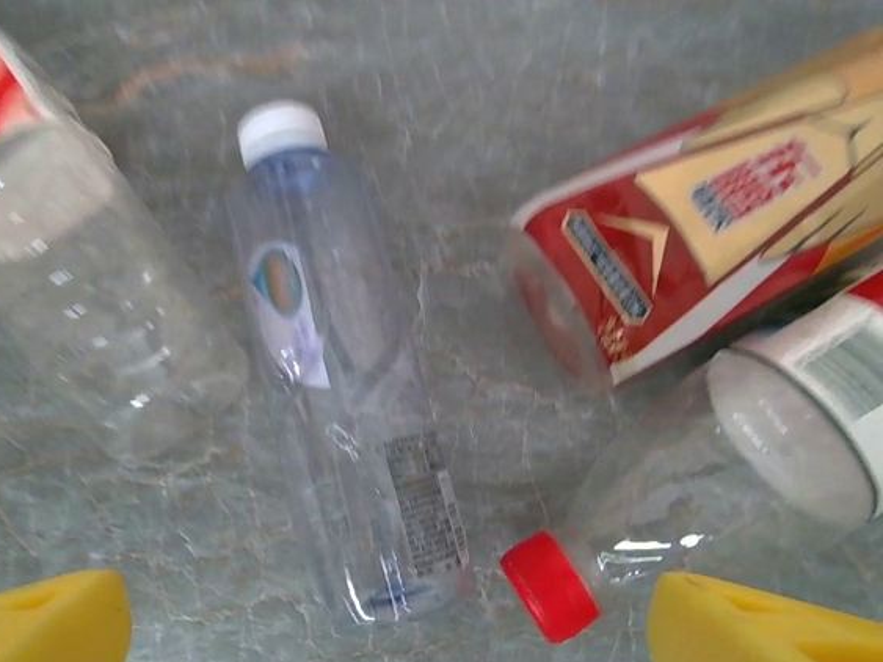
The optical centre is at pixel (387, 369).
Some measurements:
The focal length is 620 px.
What translation, in inches, carries the fingertip point onto the white-capped bottle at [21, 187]? Express it along the camera axes: x right, y down, z forward.
Answer: (-4.8, -3.8, 4.3)
